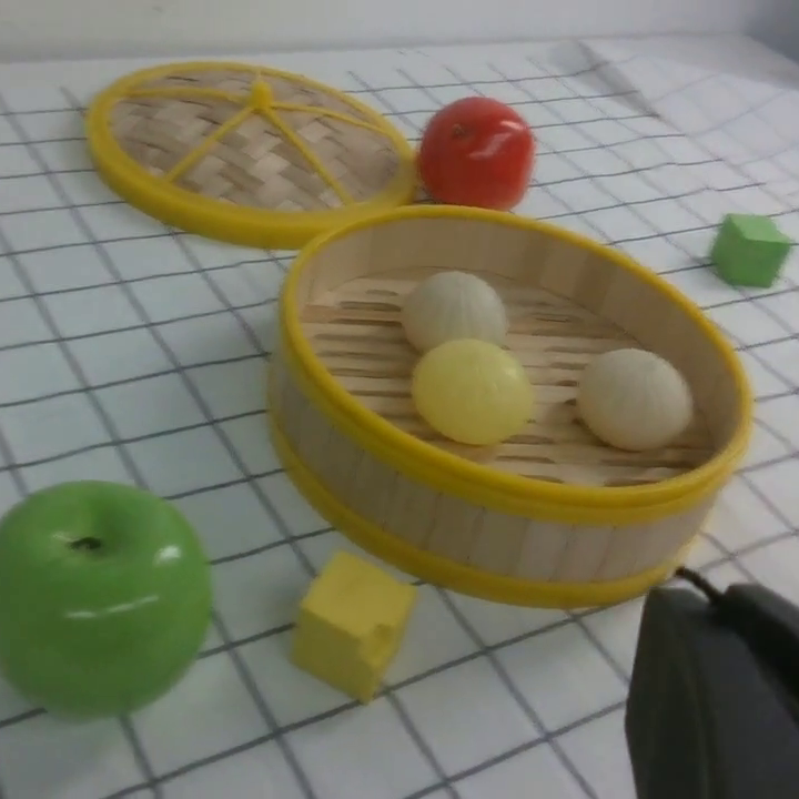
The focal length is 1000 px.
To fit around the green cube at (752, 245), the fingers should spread 4cm.
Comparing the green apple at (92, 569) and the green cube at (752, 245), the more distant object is the green cube.
